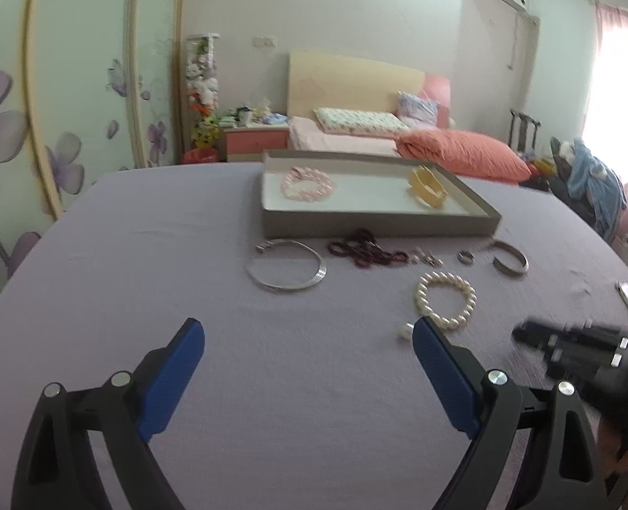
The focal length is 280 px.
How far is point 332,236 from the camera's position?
0.306 m

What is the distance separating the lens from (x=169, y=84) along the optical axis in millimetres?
1525

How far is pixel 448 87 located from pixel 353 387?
108.01 inches

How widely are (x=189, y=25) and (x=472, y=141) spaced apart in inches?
84.67

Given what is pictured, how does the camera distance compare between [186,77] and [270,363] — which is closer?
[270,363]

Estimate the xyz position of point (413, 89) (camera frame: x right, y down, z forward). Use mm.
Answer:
(871, -1432, 1990)

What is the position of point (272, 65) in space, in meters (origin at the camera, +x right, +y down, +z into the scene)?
(-0.321, -1.475, 1.786)

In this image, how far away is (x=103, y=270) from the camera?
9.10 inches

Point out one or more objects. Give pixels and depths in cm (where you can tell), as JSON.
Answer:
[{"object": "yellow bangle", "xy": [428, 185]}, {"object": "round table", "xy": [130, 269], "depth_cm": 23.9}, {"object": "ring", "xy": [465, 258]}, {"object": "silver bangle", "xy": [286, 271]}, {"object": "orange quilt", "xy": [460, 156], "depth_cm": 116.7}, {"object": "open silver cuff", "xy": [509, 260], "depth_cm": 30.6}]

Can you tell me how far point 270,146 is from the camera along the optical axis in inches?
73.72

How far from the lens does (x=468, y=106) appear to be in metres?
2.200

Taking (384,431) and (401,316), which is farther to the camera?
(401,316)

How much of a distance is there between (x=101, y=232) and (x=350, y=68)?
2.205m

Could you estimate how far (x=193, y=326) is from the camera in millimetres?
100

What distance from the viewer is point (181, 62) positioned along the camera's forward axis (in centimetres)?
155.3

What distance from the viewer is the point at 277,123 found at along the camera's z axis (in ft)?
6.030

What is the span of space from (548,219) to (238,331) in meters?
0.638
